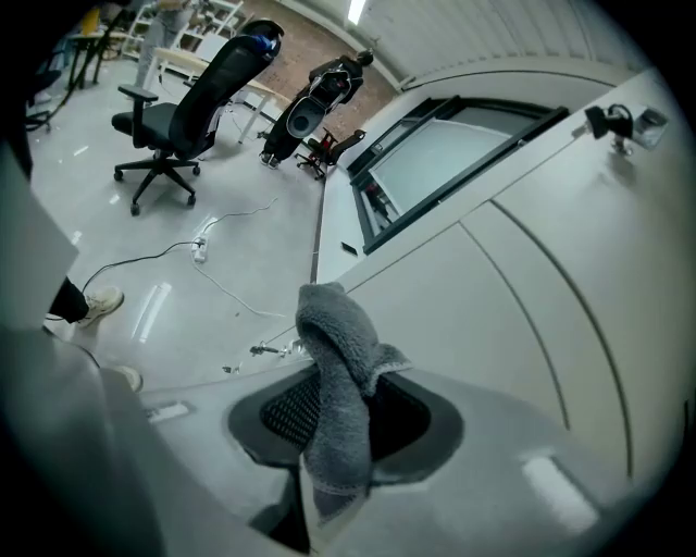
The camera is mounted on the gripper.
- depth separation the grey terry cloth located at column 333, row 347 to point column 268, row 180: 1430 mm.
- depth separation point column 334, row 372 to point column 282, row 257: 1087 mm.
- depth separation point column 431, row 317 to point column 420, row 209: 953 mm.
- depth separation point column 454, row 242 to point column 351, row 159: 2655 mm.
